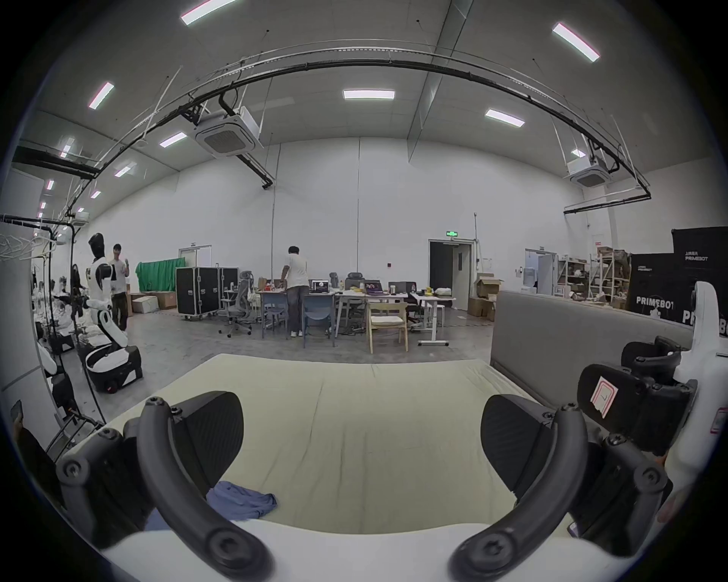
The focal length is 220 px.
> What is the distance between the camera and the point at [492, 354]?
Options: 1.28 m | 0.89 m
1.28 m
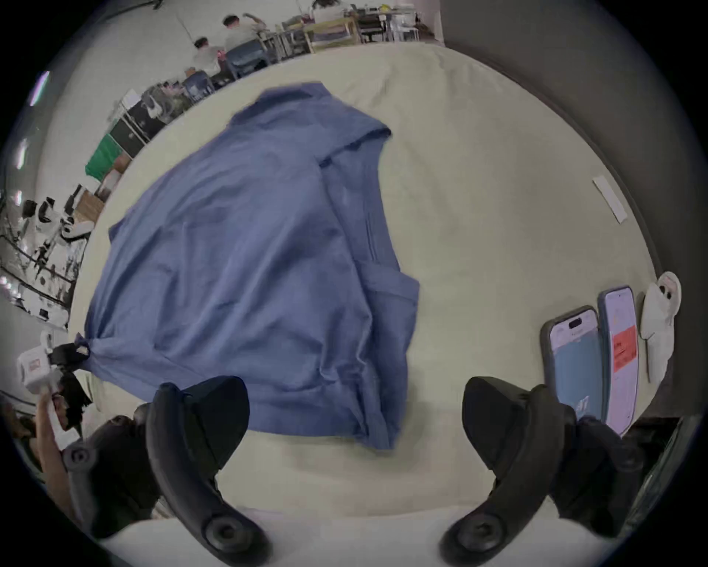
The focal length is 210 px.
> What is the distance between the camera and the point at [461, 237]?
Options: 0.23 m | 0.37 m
0.37 m
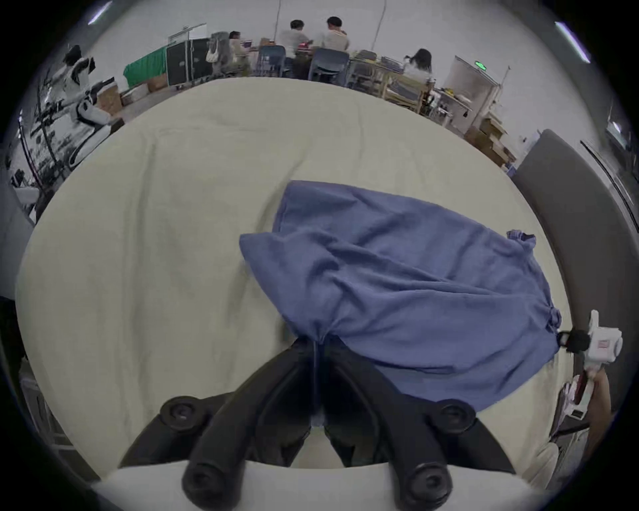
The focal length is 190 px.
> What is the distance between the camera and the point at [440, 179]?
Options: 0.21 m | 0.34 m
0.34 m
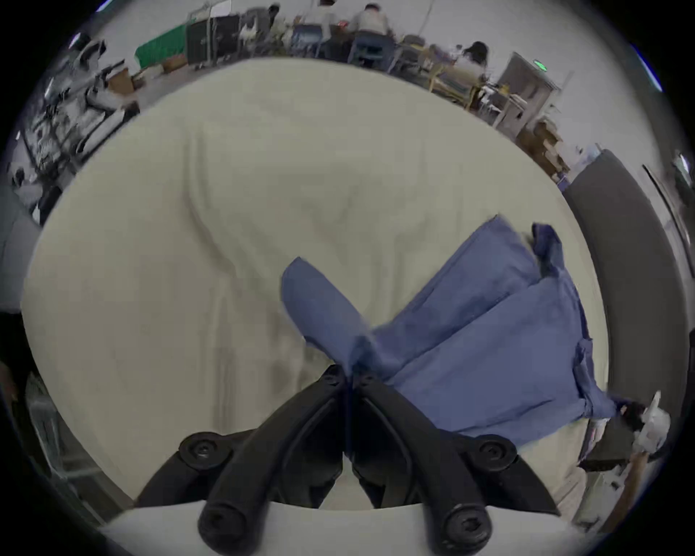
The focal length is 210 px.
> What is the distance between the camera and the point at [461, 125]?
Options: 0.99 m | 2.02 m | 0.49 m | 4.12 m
0.49 m
